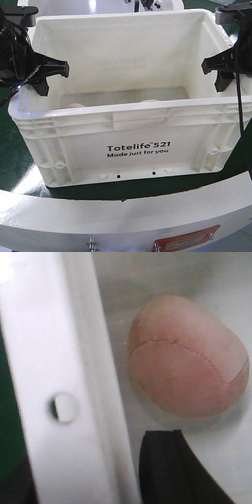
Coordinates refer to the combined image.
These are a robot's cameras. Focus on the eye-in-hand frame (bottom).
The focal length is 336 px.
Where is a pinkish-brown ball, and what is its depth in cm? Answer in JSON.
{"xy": [188, 359], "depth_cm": 20.4}
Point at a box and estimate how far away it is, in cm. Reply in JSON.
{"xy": [56, 359], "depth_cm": 6.8}
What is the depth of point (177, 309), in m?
0.220
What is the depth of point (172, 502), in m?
0.075
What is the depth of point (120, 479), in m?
0.075
